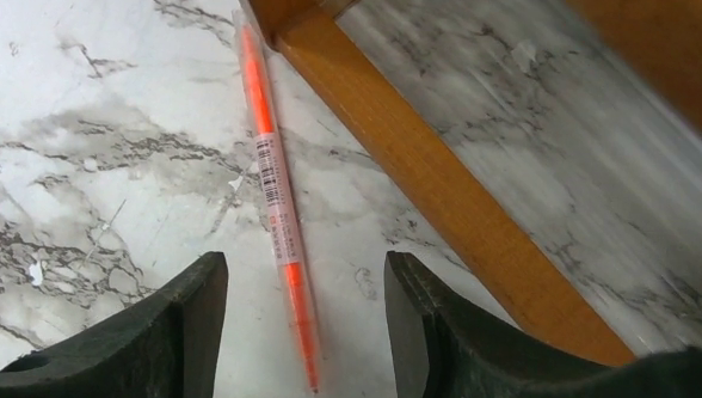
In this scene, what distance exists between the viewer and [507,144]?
0.19 m

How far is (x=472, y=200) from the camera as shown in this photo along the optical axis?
0.560 ft

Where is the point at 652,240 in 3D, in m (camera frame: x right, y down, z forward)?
(0.107, 0.015, 0.186)

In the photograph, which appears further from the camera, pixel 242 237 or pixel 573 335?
pixel 242 237

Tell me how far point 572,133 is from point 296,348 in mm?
128

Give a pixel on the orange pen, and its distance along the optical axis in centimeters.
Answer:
(278,188), 19.0 centimeters

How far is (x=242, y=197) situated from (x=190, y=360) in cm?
10.0

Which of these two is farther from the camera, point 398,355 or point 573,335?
point 573,335

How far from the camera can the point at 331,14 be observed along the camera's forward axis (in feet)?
0.65

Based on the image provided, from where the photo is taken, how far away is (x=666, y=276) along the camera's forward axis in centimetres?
18.4

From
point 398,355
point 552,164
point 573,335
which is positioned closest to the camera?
point 398,355

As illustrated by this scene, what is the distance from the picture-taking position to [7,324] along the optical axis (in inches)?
7.61

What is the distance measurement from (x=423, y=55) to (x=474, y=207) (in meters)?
0.07

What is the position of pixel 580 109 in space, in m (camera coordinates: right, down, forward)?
(0.085, -0.033, 0.194)

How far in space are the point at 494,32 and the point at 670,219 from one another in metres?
0.09

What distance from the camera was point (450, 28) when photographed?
0.657 ft

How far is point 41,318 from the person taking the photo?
0.633ft

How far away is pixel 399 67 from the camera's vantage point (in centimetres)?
19.9
